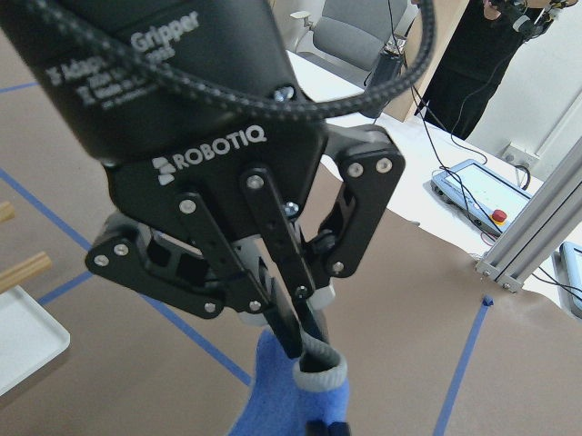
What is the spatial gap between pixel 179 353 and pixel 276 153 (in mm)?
364

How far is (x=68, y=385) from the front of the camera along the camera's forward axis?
0.383 metres

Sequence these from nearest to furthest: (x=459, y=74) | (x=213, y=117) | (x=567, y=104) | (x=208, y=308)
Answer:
(x=213, y=117) < (x=208, y=308) < (x=459, y=74) < (x=567, y=104)

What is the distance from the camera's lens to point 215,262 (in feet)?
0.472

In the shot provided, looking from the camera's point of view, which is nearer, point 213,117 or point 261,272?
point 213,117

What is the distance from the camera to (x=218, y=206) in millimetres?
134

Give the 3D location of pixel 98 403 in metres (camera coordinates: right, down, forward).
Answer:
(-0.174, 0.169, 0.378)

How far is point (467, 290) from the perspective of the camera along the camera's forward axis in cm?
62.0

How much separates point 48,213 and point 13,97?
291 mm

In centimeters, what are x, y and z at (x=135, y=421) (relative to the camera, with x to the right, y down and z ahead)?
(-14.0, 18.3, 37.5)

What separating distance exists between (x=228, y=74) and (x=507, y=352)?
574mm

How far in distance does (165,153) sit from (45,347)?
376 millimetres

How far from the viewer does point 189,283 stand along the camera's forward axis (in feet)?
0.511

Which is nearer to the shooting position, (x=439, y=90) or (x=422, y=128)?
(x=422, y=128)

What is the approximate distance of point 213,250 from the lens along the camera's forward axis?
0.461 feet

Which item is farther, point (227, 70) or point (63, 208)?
point (63, 208)

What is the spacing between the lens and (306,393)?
156 millimetres

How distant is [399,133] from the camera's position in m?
1.198

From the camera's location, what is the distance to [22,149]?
23.66 inches

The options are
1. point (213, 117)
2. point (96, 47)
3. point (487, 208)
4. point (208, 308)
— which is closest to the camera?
point (96, 47)

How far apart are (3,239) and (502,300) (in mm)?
665

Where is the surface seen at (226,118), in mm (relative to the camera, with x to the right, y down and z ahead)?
(-18, -27, 116)

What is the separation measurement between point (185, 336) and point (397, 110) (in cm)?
100.7
